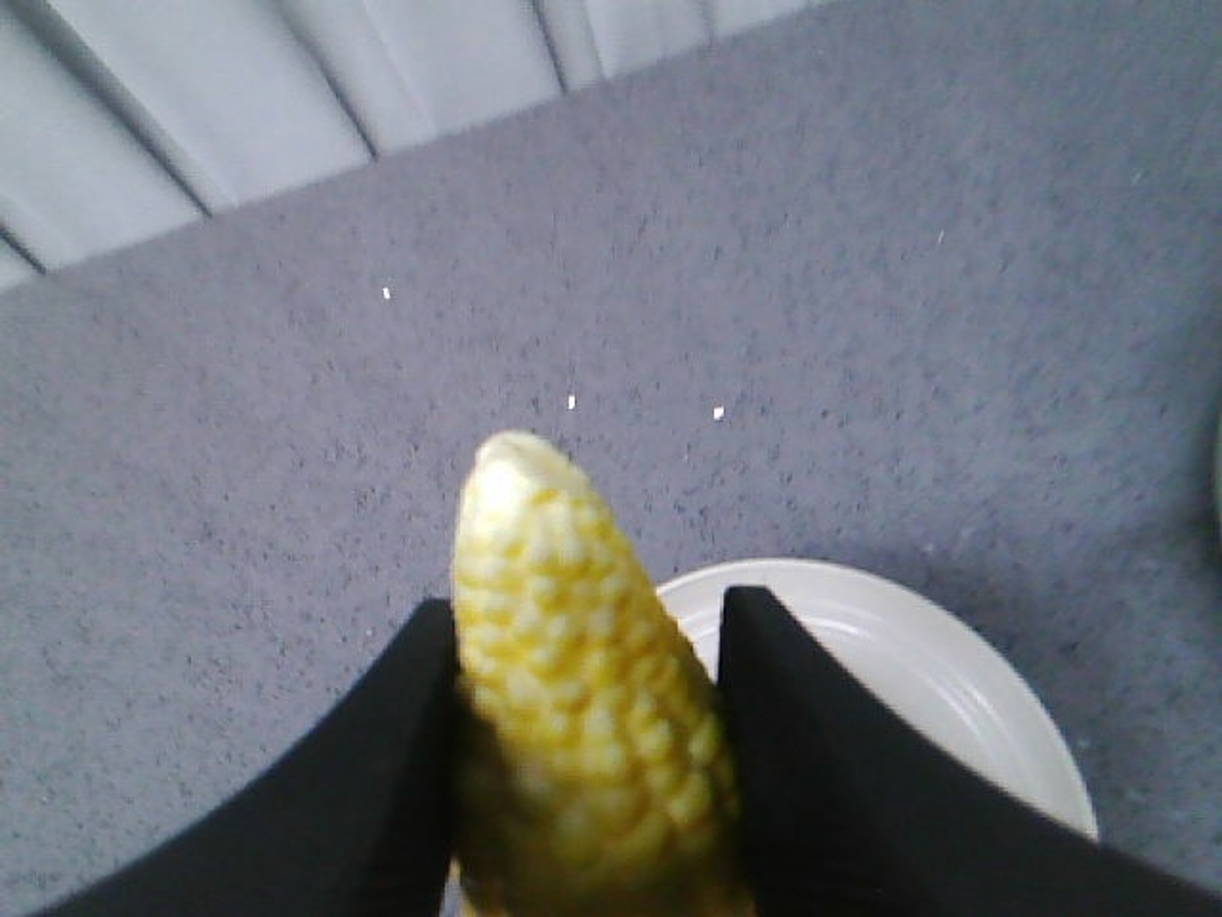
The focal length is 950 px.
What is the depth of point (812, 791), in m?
0.083
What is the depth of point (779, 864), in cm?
9.5
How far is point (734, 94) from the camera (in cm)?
54.8
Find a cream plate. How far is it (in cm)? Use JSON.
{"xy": [930, 669], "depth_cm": 35.0}
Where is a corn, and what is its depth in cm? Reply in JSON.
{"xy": [596, 768], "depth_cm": 10.0}
